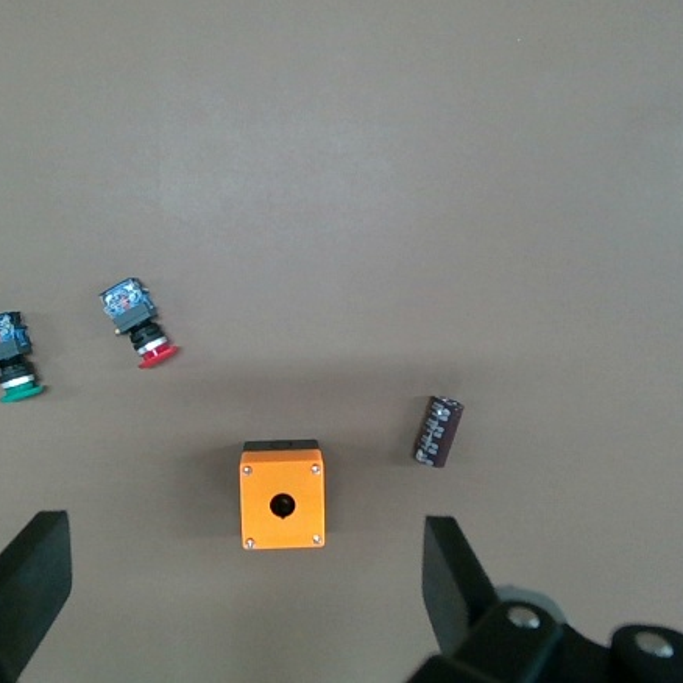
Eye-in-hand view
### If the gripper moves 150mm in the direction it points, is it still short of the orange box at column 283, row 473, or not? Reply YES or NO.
YES

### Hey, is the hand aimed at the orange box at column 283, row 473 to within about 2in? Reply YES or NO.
NO

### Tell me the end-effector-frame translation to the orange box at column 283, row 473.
right: 6mm / down: 119mm / forward: 340mm

